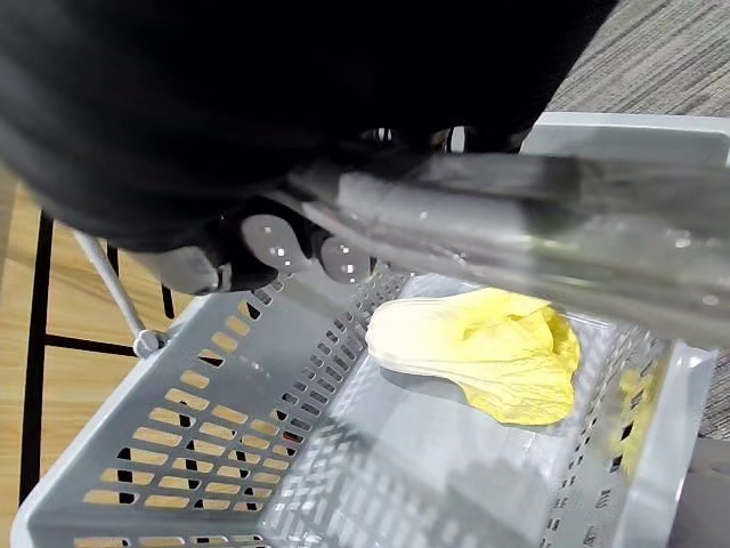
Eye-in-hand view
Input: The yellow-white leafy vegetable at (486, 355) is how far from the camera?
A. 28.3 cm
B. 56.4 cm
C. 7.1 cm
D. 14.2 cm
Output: A.
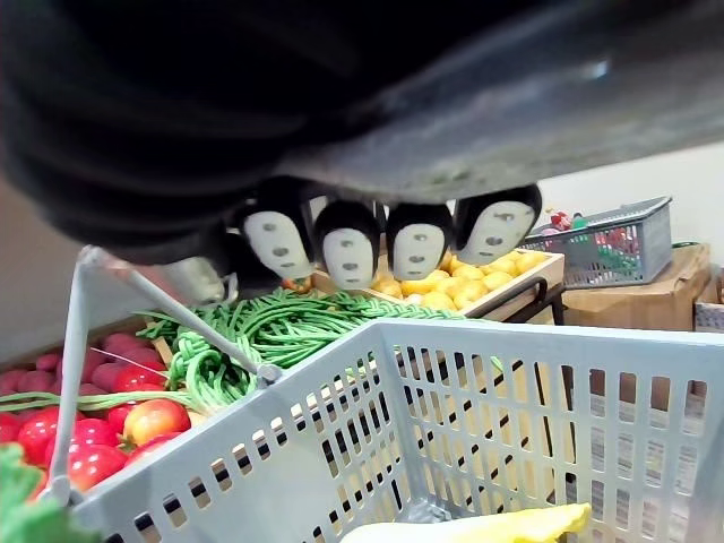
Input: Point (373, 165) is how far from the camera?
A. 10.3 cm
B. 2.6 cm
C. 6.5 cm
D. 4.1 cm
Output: C.
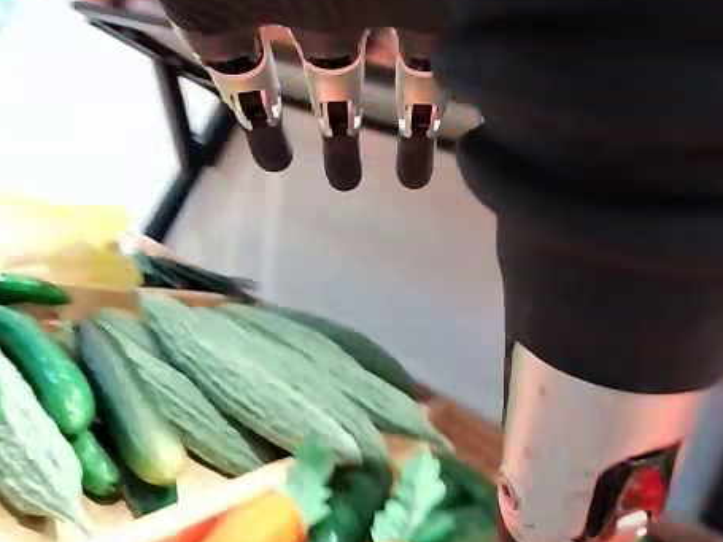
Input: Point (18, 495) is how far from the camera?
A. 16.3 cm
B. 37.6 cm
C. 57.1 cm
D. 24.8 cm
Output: D.
